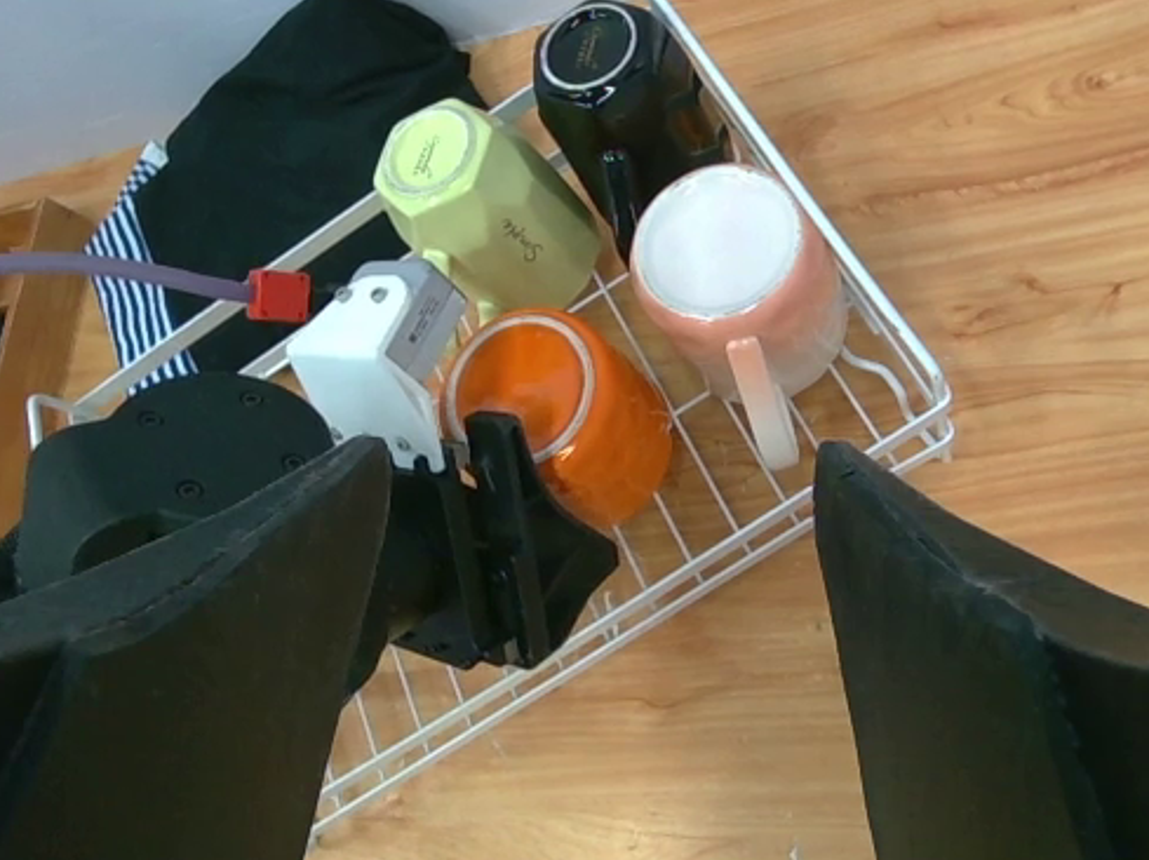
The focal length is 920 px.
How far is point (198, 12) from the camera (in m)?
0.621
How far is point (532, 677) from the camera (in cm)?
48.1
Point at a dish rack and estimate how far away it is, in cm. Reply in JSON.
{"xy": [724, 513], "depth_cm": 47.4}
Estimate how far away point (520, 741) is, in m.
0.472
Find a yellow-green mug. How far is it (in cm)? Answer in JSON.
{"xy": [473, 198], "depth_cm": 41.6}
